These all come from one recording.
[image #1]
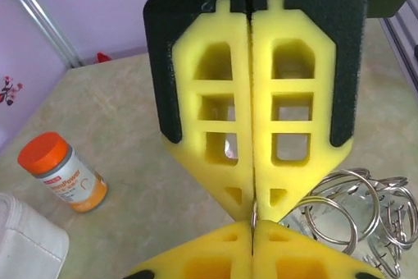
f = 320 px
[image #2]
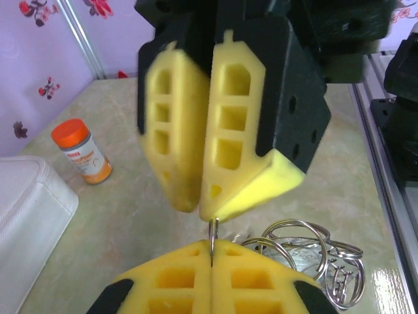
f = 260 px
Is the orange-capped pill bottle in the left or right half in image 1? left
